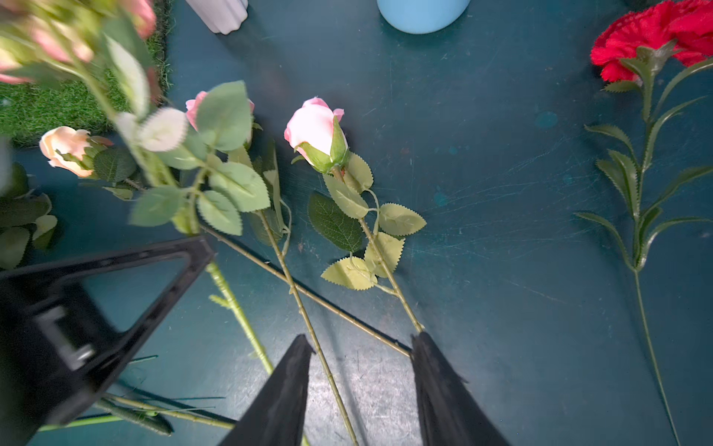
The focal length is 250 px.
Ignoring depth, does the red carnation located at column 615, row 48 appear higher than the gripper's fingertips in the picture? Yes.
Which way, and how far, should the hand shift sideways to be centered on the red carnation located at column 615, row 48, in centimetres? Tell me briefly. 20.9 cm right.
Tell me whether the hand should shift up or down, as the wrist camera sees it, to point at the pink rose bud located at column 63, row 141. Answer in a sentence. Shift up.
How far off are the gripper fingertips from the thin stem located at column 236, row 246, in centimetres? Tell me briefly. About 20.5 cm straight-line.
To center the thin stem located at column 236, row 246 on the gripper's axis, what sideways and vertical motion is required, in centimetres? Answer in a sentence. Move the gripper 12.6 cm left and 5.8 cm down.
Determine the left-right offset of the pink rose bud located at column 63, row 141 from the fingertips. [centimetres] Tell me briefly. From here, 31.9 cm left.
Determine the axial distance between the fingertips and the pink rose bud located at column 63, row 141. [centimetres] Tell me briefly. About 20.5 cm.
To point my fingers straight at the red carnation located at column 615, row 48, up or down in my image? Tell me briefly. Up, in the image.
